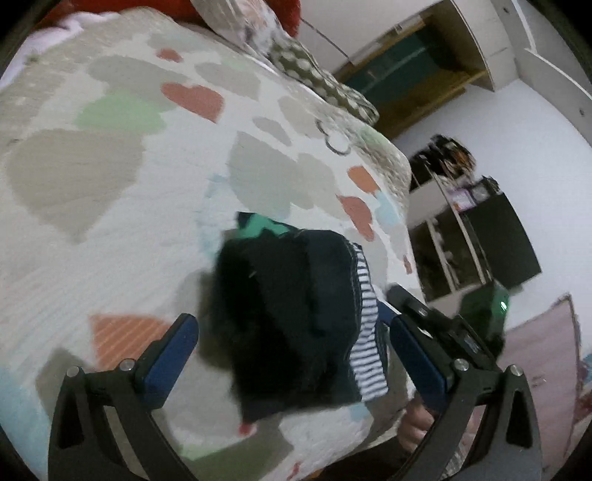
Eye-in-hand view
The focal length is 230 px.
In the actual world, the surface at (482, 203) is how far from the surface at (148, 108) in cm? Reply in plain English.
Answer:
Taking depth into account, the surface at (482, 203) and the surface at (148, 108) are 216 cm apart.
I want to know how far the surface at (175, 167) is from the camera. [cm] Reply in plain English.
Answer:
The surface at (175, 167) has a depth from the camera of 16 cm.
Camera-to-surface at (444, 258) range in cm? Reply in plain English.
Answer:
Measured from the camera, the surface at (444, 258) is 129 cm away.
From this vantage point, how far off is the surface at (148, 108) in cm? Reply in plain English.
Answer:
Along the camera's viewing axis, the surface at (148, 108) is 16 cm out.
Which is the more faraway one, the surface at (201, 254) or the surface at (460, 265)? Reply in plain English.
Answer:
Of the surface at (201, 254) and the surface at (460, 265), the one with the larger depth is the surface at (460, 265).
